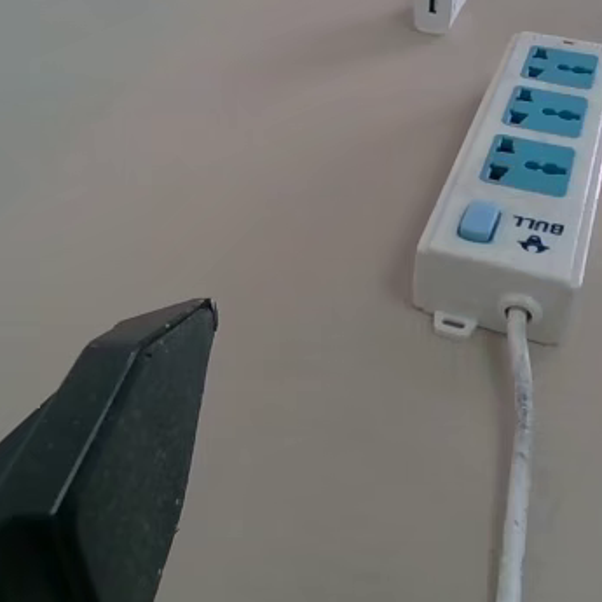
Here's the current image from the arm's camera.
I'm wondering whether the strip @ (520, 178) is less wide than 4cm. no
Give me the depth of the strip @ (520, 178). Answer in a sentence. The distance between the lens and the strip @ (520, 178) is 26.4cm.
